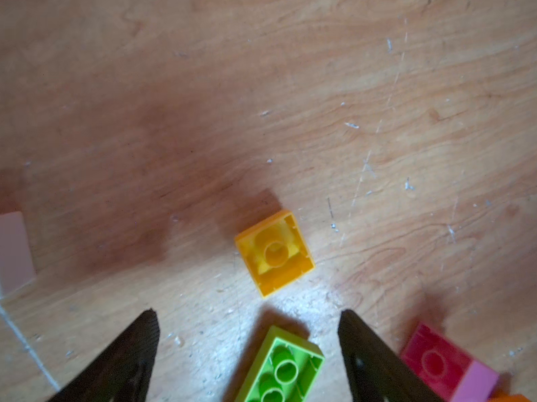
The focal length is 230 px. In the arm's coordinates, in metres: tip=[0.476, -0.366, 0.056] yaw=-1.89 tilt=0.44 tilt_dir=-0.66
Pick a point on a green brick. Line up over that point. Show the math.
Green brick: at (287, 364)
Going straight down, the gripper lands at: (238, 285)
Gap right in the picture ≈ 0.026 m
Gap up in the picture ≈ -0.042 m
Picture right, in the arm's axes = (cos(yaw), sin(yaw)) = (cos(-1.89), sin(-1.89)) = (-0.314, -0.949)
Picture up, in the arm's axes = (-sin(yaw), cos(yaw)) = (0.949, -0.314)
Move = gap right × picture right + gap up × picture up = 0.026 × (-0.314, -0.949) + (-0.042) × (0.949, -0.314) = (-0.048, -0.011) m
New position = tip + move = (0.476, -0.366) + (-0.048, -0.011) = (0.428, -0.377) m
Length of the move = √((-0.048)² + (-0.011)²) = 0.049 m
Already lined up (within 0.02 m)? 0.049 ≥ 0.02, so no
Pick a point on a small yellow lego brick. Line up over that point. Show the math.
Small yellow lego brick: at (271, 246)
Going straight down, the gripper lands at: (238, 285)
Gap right in the picture ≈ 0.017 m
Gap up in the picture ≈ 0.023 m
Picture right, in the arm's axes = (cos(yaw), sin(yaw)) = (cos(-1.89), sin(-1.89)) = (-0.314, -0.949)
Picture up, in the arm's axes = (-sin(yaw), cos(yaw)) = (0.949, -0.314)
Move = gap right × picture right + gap up × picture up = 0.017 × (-0.314, -0.949) + 0.023 × (0.949, -0.314) = (0.016, -0.023) m
New position = tip + move = (0.476, -0.366) + (0.016, -0.023) = (0.492, -0.389) m
Length of the move = √(0.016² + (-0.023)²) = 0.028 m
Already lined up (within 0.02 m)? 0.028 ≥ 0.02, so no
